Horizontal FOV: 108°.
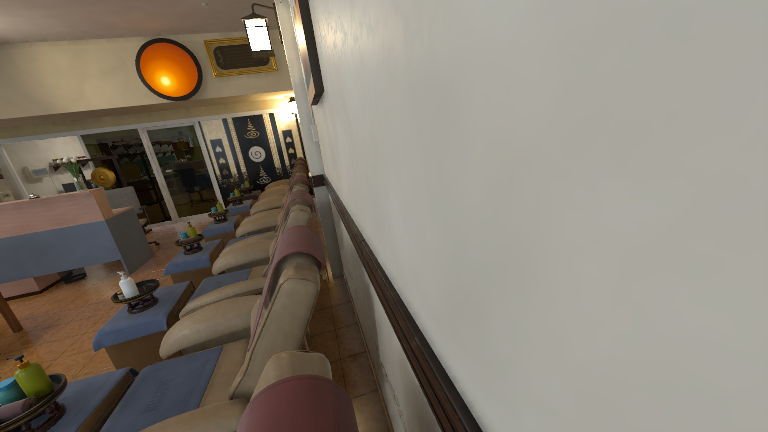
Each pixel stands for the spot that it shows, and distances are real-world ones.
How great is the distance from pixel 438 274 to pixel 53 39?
20.727 feet

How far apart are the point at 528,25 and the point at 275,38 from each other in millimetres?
5587

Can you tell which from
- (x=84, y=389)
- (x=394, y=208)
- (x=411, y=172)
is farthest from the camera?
(x=84, y=389)

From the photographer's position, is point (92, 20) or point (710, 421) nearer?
point (710, 421)

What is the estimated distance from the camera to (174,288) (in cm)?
208.4

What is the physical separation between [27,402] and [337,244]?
1927mm

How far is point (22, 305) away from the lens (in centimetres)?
313.2

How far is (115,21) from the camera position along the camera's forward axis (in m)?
3.613

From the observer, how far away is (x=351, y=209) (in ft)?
3.715

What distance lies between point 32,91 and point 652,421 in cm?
668.0

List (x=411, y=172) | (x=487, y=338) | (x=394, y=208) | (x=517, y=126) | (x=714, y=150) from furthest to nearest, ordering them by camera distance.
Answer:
(x=394, y=208) > (x=411, y=172) > (x=487, y=338) > (x=517, y=126) > (x=714, y=150)

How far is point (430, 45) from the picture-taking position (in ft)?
0.867

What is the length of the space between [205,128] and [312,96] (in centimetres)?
530.0

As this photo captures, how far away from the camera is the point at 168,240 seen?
4753 mm

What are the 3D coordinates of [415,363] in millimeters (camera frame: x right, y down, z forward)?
(58, 272, 520)

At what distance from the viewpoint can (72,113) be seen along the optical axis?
4296mm

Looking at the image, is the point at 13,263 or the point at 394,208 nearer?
the point at 394,208

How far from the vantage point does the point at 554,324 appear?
18.4 centimetres

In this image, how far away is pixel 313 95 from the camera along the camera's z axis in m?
1.312

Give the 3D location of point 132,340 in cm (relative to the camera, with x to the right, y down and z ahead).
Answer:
(-155.5, 77.0, 174.7)

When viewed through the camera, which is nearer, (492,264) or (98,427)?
(492,264)

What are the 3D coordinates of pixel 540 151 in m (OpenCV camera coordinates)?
(0.092, -0.038, 0.166)

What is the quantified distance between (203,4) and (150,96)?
1.843 metres
